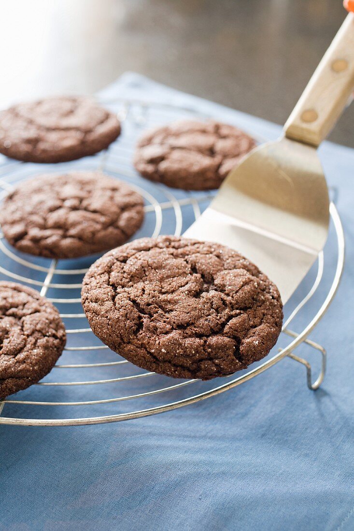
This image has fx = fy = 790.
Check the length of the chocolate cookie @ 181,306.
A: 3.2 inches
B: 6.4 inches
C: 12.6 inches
A
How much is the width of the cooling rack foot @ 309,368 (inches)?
0.9 inches
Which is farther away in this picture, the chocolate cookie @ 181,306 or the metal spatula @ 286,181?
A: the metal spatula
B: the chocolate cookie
A
